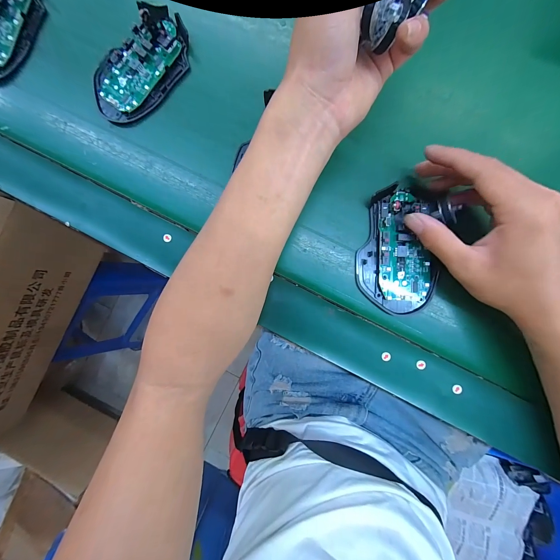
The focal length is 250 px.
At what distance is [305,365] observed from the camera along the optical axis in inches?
15.79

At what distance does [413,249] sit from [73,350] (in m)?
1.27

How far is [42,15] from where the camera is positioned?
0.25m

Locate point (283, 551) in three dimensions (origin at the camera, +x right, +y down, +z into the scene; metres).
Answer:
(0.003, 0.256, 0.240)

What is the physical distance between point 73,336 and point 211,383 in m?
1.09

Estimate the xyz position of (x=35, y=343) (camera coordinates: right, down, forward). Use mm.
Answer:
(-498, 128, 500)

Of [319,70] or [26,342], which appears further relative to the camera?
[26,342]

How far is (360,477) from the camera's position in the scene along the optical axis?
30.9 centimetres

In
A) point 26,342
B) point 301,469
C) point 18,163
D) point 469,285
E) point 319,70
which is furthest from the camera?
point 26,342

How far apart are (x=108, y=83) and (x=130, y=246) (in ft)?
0.54

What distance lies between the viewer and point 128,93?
241 mm

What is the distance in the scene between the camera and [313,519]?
10.51 inches

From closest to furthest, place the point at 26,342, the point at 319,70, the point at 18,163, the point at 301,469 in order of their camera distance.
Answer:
the point at 319,70 → the point at 18,163 → the point at 301,469 → the point at 26,342

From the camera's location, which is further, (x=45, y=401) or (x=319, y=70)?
(x=45, y=401)

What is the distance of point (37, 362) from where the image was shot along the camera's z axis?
52.7cm

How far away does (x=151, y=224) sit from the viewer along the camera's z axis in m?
0.24

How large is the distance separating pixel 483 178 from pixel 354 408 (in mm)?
326

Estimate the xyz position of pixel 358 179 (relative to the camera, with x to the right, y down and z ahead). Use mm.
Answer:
(76, -98, 241)

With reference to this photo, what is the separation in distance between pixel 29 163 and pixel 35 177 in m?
0.02

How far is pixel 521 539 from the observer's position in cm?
58.3

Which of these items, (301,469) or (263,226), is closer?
(263,226)

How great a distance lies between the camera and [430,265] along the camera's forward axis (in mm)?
228

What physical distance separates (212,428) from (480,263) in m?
1.08
